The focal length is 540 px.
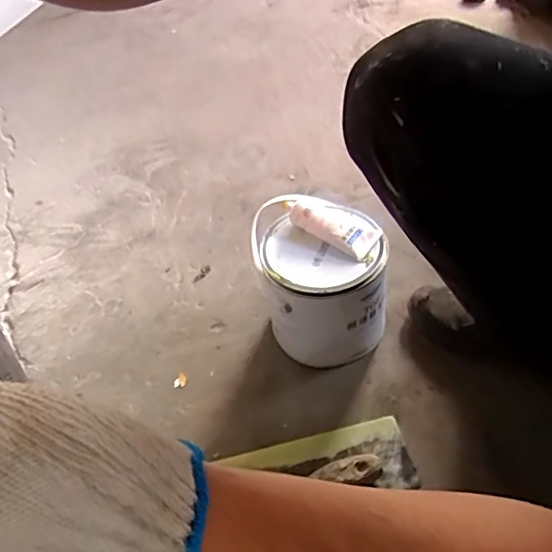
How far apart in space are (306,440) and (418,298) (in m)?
0.250

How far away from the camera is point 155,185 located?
40.20 inches

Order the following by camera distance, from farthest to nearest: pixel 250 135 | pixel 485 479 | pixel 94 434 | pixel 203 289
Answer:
pixel 250 135 → pixel 203 289 → pixel 485 479 → pixel 94 434

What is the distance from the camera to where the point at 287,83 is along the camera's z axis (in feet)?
4.092

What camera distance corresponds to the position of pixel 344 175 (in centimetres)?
103.8

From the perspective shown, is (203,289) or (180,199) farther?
(180,199)

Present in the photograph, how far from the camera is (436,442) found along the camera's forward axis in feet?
2.108

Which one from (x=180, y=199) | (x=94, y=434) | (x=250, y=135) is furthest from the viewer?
(x=250, y=135)

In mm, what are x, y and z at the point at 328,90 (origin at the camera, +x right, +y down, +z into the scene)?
(124, -432, 1269)

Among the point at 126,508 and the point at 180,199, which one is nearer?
the point at 126,508

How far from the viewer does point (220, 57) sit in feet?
3.927

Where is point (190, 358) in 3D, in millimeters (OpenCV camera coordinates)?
(-120, 116, 765)

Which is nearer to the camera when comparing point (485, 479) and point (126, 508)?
point (126, 508)

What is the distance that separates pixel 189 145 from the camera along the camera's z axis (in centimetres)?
111.7

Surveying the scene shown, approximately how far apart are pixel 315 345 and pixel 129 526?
1.819 ft

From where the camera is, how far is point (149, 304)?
0.836 meters

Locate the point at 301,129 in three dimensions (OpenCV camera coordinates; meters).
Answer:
(0.054, -0.314, 1.164)

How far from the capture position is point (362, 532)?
0.569 feet

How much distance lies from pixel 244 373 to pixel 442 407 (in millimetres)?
259

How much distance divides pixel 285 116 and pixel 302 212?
0.567 meters

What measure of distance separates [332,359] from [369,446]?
120 millimetres

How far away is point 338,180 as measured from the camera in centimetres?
102.5

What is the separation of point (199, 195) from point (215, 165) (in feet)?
0.298
